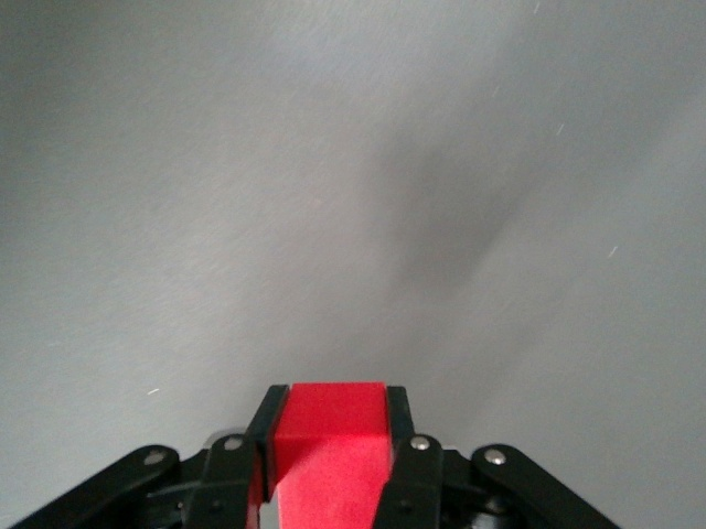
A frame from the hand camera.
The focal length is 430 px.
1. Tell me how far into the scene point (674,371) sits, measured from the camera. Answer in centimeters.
26.8 centimeters
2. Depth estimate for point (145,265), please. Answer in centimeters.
23.9 centimeters
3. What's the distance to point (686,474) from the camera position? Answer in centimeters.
28.9 centimeters
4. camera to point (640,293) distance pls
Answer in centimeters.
25.3 centimeters
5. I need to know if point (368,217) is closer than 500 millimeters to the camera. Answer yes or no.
Yes
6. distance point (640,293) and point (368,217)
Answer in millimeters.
169 millimeters
